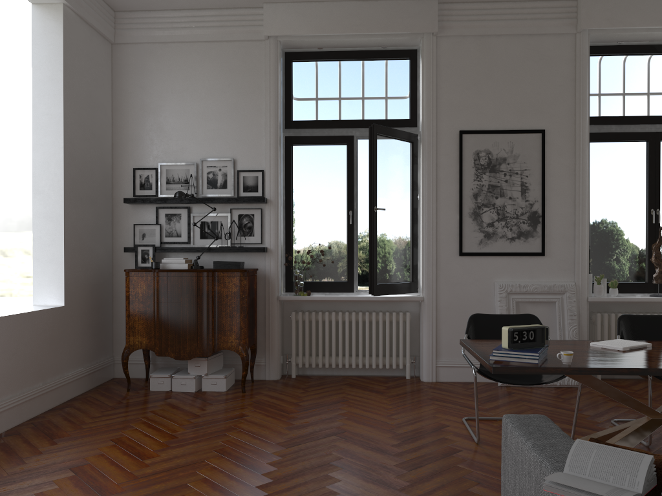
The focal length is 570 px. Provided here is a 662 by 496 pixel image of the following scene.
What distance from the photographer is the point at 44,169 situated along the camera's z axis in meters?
5.26

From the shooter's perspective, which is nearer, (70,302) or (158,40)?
(70,302)

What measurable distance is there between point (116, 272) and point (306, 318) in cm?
214

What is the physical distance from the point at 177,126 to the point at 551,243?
4179 mm

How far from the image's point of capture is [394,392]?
5.58 metres

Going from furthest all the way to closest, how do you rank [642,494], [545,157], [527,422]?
[545,157] → [527,422] → [642,494]

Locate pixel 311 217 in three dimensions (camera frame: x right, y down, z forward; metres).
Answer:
(-0.21, -0.48, 6.43)

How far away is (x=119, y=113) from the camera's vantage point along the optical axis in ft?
20.5

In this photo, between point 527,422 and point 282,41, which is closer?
point 527,422

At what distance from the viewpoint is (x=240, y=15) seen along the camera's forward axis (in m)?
6.12

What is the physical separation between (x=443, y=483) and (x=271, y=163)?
12.7 feet

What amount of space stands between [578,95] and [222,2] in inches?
151

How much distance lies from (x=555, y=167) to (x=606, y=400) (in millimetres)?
2386

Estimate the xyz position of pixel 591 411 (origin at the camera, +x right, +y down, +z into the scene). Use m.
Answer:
(2.24, 1.30, 4.93)

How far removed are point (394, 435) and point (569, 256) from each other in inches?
118

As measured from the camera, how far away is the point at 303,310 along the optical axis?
21.2 feet

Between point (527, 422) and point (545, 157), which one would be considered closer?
point (527, 422)

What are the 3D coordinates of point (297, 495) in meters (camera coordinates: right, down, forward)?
(-0.19, 1.31, 3.20)

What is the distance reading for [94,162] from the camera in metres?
5.85

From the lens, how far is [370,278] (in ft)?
19.1

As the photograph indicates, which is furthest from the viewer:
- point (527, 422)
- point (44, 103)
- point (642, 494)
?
point (44, 103)

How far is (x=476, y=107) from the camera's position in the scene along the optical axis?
6.04 meters

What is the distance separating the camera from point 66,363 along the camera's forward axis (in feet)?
17.4
